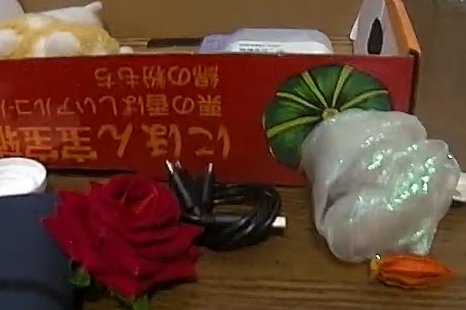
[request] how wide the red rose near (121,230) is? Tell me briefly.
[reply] The red rose near (121,230): about 4.4 cm.
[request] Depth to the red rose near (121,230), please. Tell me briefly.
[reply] I'd estimate 20.6 cm.
